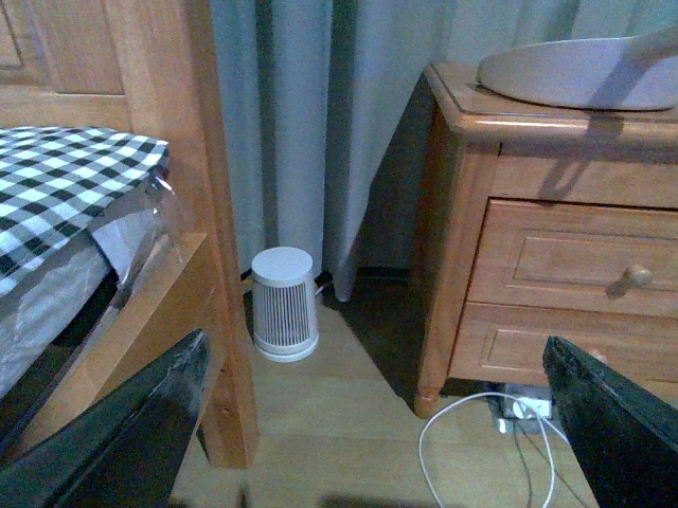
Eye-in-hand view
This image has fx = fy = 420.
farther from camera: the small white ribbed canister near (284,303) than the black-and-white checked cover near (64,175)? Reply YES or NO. YES
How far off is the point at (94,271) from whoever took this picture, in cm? 27.2 centimetres
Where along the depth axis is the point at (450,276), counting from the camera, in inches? 20.2 inches
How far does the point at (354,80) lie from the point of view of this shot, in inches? 27.6 inches
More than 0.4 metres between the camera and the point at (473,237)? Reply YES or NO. YES
